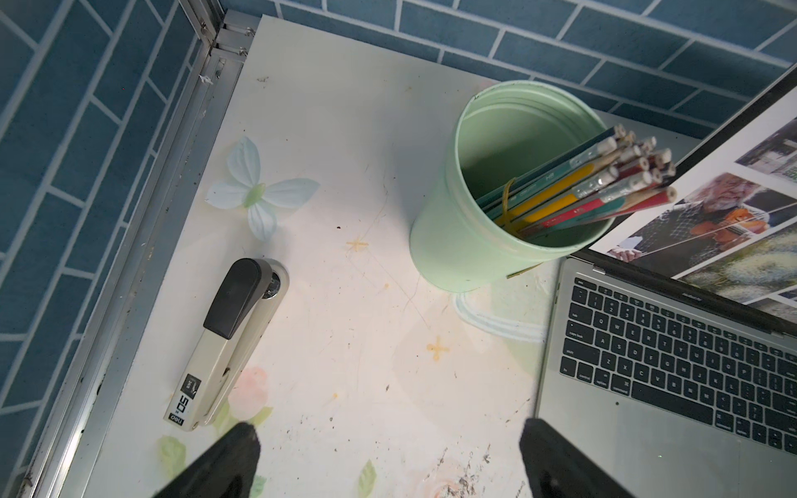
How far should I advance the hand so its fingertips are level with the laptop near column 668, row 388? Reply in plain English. Along the tool axis, the laptop near column 668, row 388 sits beyond the tool tip by 15.0 cm.
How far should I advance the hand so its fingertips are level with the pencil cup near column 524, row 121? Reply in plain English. Along the tool axis, the pencil cup near column 524, row 121 sits beyond the tool tip by 15.5 cm.
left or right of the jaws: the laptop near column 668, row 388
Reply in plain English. The laptop near column 668, row 388 lies to the gripper's right.
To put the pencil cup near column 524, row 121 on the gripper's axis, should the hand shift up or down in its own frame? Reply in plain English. In the gripper frame, pointing straight at the pencil cup near column 524, row 121 requires the gripper to move up.
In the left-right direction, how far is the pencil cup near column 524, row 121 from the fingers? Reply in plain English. Compared with the fingertips, the pencil cup near column 524, row 121 sits off to the side by 9.5 cm to the right.
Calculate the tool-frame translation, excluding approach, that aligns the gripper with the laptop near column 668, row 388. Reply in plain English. In the gripper's own frame, pointing the fingers straight at the laptop near column 668, row 388 calls for a shift of 30.0 cm to the right and 15.5 cm down.
